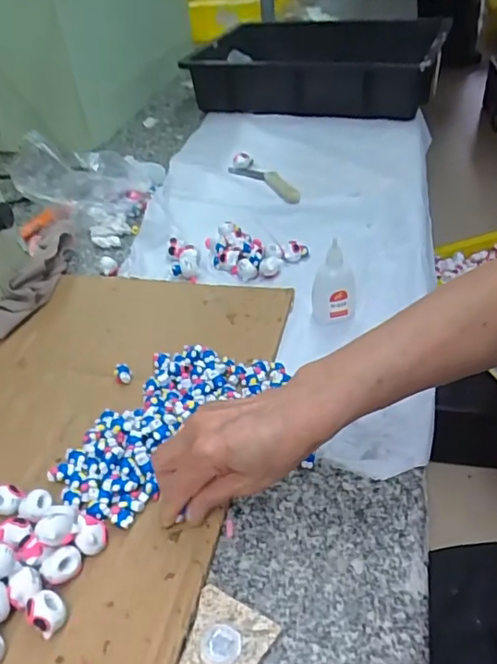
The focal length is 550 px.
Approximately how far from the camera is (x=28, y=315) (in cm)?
61.1

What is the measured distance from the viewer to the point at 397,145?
89.2cm

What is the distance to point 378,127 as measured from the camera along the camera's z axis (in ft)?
3.15

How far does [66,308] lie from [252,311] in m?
0.21

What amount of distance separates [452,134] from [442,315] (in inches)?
93.74

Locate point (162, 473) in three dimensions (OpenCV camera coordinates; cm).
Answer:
(-6.2, 10.1, 38.9)

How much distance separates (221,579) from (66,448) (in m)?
0.18

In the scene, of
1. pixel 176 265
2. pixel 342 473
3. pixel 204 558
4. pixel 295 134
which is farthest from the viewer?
pixel 295 134

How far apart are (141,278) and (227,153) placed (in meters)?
0.39

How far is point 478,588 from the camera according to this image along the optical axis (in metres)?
0.45

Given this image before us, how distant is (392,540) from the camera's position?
38.5 centimetres

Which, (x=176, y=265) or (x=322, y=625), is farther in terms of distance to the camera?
(x=176, y=265)

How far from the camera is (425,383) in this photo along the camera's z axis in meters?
0.38

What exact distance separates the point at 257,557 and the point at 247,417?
10.7cm

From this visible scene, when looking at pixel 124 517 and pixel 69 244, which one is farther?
pixel 69 244

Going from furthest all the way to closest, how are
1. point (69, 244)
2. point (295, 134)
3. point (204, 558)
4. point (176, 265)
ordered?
point (295, 134) > point (69, 244) > point (176, 265) > point (204, 558)

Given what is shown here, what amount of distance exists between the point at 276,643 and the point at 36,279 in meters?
0.47

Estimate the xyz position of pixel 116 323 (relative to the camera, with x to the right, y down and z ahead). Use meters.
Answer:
(-0.139, -0.009, 0.585)

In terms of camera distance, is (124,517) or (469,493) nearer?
(124,517)

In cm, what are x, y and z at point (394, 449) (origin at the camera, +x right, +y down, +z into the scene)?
(11.8, 9.5, 43.8)

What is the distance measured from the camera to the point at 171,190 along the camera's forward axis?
2.741ft

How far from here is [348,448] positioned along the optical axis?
44.0 cm

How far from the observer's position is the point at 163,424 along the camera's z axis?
0.45m
